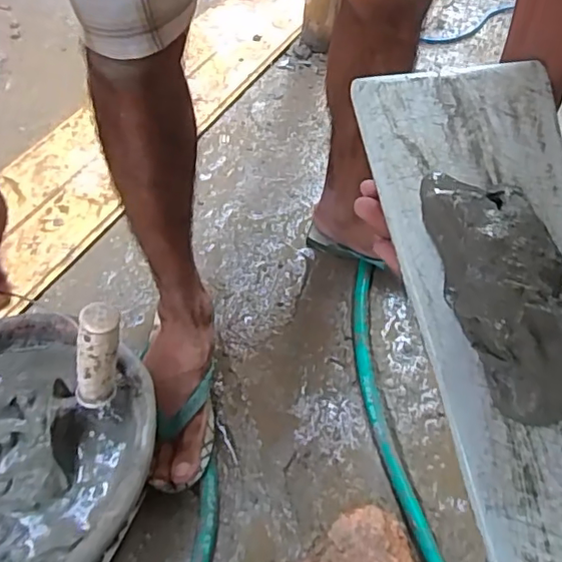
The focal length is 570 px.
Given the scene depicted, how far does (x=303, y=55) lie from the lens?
1.132 m

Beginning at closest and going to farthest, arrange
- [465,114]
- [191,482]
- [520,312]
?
1. [520,312]
2. [465,114]
3. [191,482]

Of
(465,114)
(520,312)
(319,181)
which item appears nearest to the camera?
(520,312)

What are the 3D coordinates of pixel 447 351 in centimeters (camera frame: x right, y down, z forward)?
(7.4, 3.0, 25.1)

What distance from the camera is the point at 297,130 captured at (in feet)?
3.337

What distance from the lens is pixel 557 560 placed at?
0.227 meters

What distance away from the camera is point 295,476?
69.0 centimetres

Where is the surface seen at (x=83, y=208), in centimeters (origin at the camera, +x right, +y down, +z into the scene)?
(-29.9, -11.6, 89.6)

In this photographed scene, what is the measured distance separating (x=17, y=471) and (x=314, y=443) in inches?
12.35

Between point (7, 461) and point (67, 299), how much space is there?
286 mm

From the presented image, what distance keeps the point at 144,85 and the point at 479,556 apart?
59.2 cm

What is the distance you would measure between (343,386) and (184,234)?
11.04 inches

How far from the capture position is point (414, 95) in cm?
28.7

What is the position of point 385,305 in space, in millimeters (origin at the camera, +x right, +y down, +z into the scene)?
(152, 31, 815)

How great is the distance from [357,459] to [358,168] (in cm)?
34.5

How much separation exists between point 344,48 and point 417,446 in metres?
0.472

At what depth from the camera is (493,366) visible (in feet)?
0.789

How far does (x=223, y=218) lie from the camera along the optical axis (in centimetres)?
89.5

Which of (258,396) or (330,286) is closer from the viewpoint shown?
(258,396)

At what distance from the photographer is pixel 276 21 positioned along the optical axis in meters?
1.200

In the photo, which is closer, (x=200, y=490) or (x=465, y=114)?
(x=465, y=114)

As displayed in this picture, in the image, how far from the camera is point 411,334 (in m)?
0.784

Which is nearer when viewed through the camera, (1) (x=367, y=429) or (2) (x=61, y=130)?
(1) (x=367, y=429)
